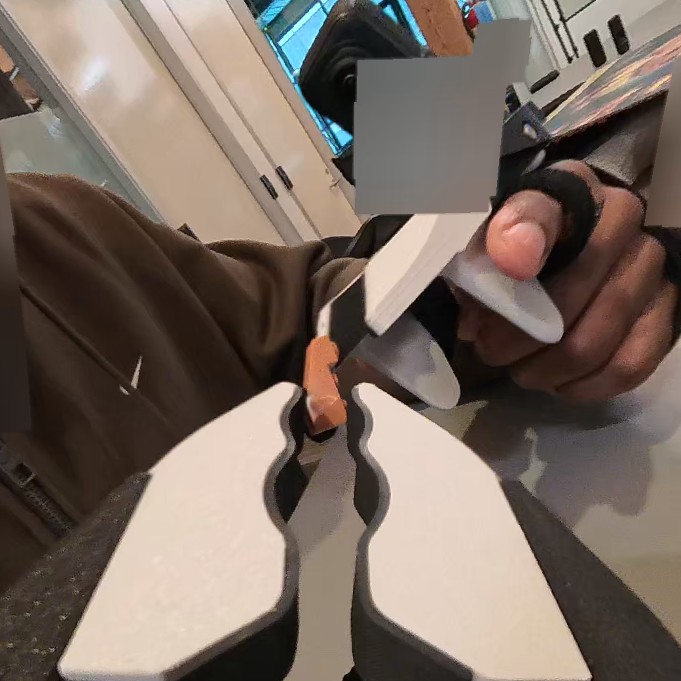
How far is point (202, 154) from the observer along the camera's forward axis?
3.15m

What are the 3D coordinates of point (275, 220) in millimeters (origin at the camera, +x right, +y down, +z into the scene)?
(-418, -712, 3492)

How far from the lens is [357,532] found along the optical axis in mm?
290

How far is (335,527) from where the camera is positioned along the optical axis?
307 millimetres

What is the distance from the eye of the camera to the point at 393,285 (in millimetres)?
145

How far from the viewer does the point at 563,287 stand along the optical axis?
0.20 meters

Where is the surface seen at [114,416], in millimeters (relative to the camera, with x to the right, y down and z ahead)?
(-126, 45, 287)

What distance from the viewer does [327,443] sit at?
0.42 metres

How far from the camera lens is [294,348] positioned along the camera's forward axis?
1.379 feet

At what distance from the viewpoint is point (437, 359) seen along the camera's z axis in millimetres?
206

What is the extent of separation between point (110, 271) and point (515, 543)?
1.054ft

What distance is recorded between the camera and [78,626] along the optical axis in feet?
0.20

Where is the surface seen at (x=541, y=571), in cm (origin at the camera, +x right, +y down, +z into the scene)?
(3.0, 3.5, 7.4)
